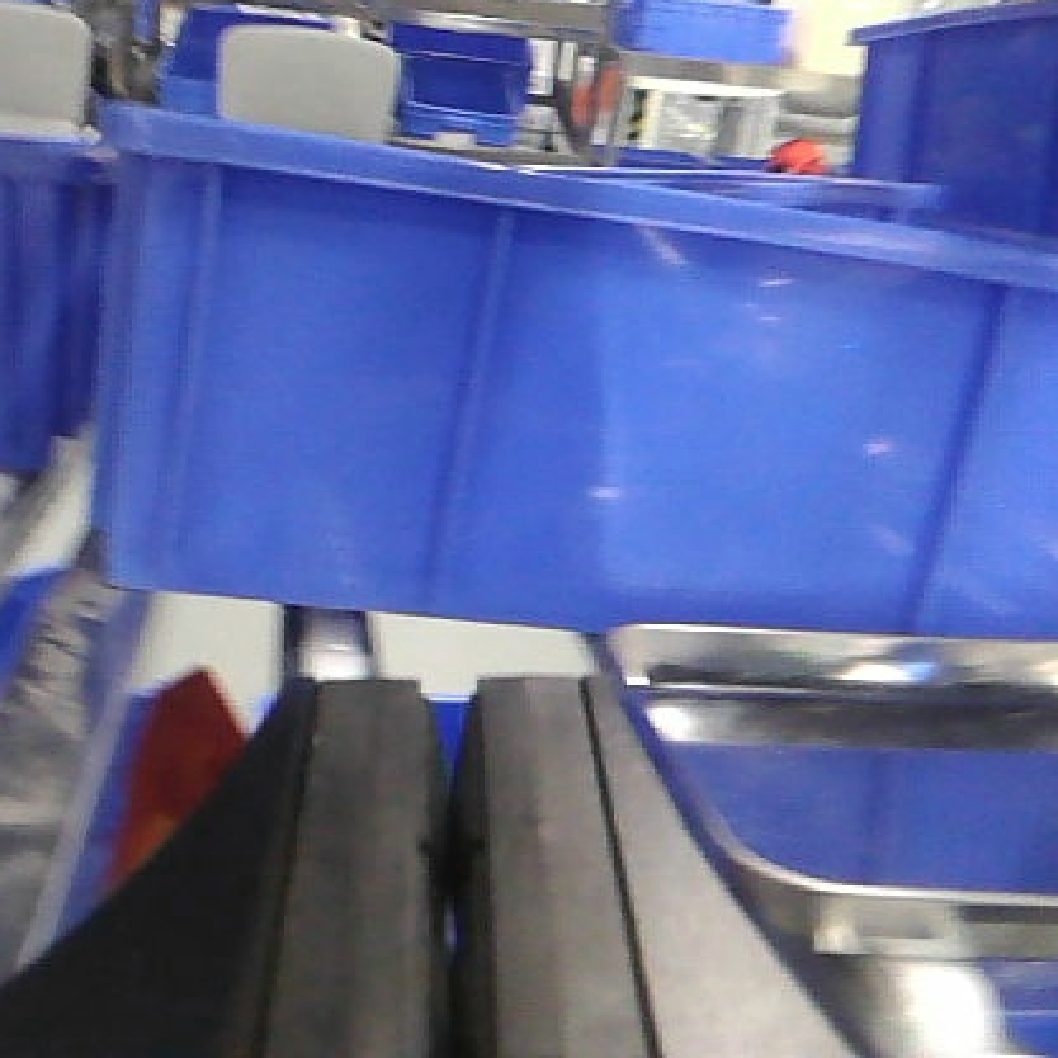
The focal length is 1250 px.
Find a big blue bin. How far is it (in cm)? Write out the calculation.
Location: (419, 384)
Endpoints: (636, 616), (698, 195)
Size in pixels = sqrt((698 - 636)**2 + (616 - 195)**2) = 426 px
Actual size ~ 16.6 cm
Depth = focal length * actual size / size in pixels = 1250 * 16.6 / 426 = 48.7 cm
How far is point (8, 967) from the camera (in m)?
0.283
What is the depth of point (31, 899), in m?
0.309
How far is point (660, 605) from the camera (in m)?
0.494
